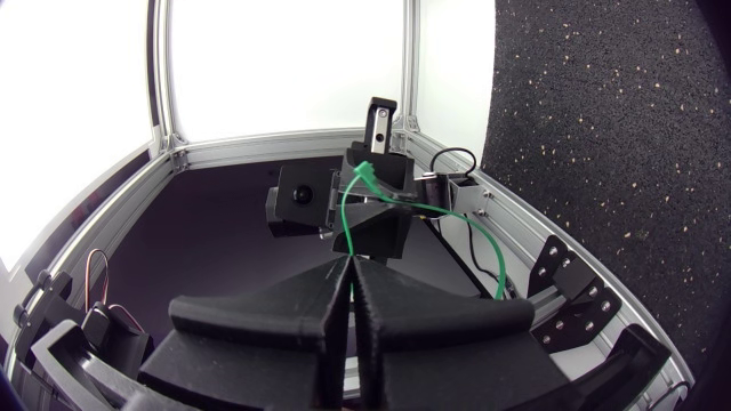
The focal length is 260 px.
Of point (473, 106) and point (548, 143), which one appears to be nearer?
point (548, 143)

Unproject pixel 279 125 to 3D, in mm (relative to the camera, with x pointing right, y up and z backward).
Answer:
(-226, 203, -737)

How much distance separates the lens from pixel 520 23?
0.969 feet

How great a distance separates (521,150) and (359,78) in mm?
526

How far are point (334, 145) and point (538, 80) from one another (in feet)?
1.892

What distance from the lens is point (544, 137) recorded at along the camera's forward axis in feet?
1.026

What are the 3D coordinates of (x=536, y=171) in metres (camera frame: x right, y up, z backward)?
(0.288, 0.033, -0.339)

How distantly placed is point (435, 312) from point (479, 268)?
1.850 ft

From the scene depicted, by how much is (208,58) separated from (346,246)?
0.731 m

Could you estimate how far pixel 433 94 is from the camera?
2.130 ft

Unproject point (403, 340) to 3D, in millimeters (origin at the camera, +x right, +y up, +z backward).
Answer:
(8, -25, -38)

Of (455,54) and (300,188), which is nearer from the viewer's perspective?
(300,188)

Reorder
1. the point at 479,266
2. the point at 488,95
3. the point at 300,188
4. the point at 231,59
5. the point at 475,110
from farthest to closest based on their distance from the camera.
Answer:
the point at 231,59 > the point at 479,266 > the point at 475,110 > the point at 488,95 > the point at 300,188

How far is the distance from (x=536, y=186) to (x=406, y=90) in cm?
52.0

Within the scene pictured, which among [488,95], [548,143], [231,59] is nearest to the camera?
[548,143]

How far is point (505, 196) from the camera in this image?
390mm

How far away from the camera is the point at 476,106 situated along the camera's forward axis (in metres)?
0.484

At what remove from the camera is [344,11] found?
62.6 centimetres

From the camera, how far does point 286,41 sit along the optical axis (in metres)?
0.632

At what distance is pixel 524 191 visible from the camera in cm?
36.8

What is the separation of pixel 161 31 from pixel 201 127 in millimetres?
339

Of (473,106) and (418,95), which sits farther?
(418,95)

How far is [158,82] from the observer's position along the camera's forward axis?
53.7 cm
